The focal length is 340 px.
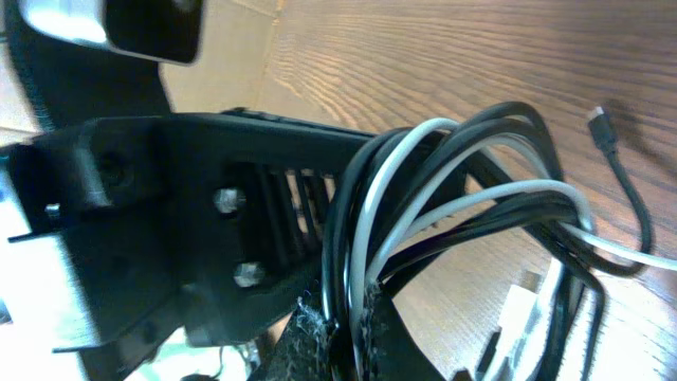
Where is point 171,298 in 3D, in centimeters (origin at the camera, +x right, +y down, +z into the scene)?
(-4.4, 3.0, 9.2)

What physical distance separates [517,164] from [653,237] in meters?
0.086

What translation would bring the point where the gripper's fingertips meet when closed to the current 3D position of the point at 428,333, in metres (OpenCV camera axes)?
(0.079, 0.088, 0.195)

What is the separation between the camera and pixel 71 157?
7.1 cm

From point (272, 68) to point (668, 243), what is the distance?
2.457ft

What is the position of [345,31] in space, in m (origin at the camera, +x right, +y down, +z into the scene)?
(0.014, -0.228, 0.495)

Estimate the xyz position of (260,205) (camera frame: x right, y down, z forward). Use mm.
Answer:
(-20, 5, 94)

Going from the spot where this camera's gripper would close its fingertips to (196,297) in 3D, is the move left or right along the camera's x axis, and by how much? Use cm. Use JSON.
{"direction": "left", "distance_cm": 3.7}

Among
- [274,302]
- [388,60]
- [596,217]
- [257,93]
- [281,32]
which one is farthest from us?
[257,93]

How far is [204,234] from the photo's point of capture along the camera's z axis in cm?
8.8

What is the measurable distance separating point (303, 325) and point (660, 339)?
19.6 cm

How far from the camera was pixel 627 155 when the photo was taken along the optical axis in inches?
7.37

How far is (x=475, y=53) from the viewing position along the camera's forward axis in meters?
0.288

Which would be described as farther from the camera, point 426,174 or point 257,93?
point 257,93

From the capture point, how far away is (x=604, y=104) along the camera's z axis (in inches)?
7.88

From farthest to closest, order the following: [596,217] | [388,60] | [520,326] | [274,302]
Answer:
[388,60] → [520,326] → [596,217] → [274,302]

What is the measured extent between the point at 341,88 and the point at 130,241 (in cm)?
43.6

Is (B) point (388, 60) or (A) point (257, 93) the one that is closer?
(B) point (388, 60)

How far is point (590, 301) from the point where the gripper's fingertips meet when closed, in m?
0.176

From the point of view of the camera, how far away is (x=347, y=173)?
8.9 centimetres

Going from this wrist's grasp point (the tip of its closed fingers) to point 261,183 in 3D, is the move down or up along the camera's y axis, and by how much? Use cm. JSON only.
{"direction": "up", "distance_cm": 3.6}

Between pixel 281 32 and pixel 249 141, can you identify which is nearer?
pixel 249 141

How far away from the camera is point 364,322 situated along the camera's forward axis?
77 millimetres

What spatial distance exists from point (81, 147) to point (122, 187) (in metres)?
0.011

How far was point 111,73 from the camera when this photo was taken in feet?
0.342

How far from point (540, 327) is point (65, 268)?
245 mm

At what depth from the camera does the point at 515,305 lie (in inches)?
9.04
